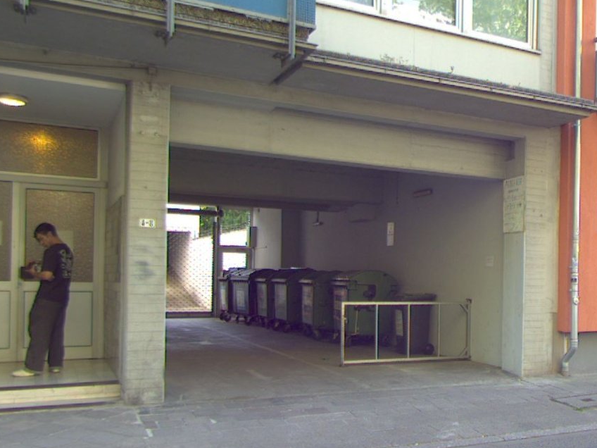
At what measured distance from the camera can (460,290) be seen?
11399 millimetres

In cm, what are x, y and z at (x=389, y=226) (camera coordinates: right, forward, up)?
(187, 1412, -5)

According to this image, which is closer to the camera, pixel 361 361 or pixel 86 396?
pixel 86 396

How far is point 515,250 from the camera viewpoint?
31.8 ft

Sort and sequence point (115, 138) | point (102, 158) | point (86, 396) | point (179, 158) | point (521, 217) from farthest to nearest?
point (179, 158), point (102, 158), point (521, 217), point (115, 138), point (86, 396)

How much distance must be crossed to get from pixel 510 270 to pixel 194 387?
4647mm

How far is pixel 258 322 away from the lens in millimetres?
18161

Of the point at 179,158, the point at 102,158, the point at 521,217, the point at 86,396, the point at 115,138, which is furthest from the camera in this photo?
the point at 179,158

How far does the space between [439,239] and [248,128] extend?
462cm

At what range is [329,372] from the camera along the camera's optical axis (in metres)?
9.44

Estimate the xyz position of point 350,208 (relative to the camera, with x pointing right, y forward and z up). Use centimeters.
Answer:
(115, 1533, 34)

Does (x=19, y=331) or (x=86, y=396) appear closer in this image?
(x=86, y=396)

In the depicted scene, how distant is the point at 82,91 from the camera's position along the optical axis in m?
8.70

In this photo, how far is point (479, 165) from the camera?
33.0ft

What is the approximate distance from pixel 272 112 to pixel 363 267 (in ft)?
16.0

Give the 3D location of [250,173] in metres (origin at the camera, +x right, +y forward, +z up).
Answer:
(-0.85, 13.78, 0.91)

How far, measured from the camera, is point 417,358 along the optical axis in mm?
10692

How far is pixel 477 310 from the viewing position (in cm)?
1088

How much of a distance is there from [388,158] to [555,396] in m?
3.80

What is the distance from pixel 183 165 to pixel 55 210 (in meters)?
3.55

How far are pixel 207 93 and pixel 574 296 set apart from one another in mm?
5618

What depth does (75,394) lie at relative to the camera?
802 centimetres

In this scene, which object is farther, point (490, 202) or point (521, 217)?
point (490, 202)
